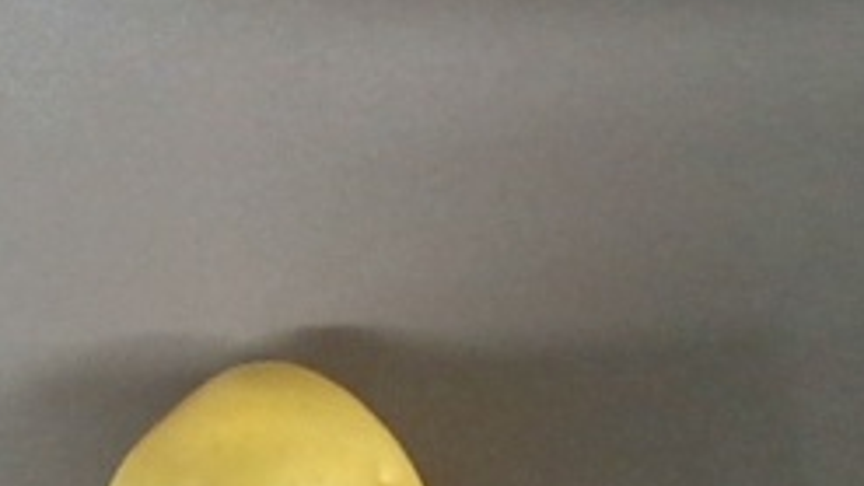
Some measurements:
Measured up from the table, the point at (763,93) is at 0 millimetres.
